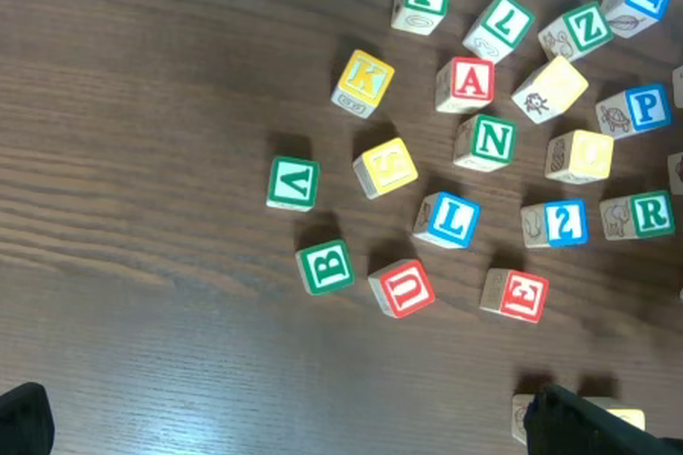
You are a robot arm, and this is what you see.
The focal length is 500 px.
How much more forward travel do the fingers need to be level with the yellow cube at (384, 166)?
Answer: The yellow cube at (384, 166): 0.244 m.
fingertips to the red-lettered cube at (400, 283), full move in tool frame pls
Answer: It's 0.076 m right, 0.097 m down and 0.208 m forward.
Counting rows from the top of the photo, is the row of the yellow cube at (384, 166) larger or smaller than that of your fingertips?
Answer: The row number is smaller for the yellow cube at (384, 166).
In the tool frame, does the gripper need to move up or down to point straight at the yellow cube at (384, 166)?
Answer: In the end effector's frame, the vertical direction toward the yellow cube at (384, 166) is down.
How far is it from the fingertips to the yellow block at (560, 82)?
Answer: Around 0.341 m, I'd say.
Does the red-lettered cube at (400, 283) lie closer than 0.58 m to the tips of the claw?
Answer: Yes
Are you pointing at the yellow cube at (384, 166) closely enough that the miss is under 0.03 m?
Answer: No
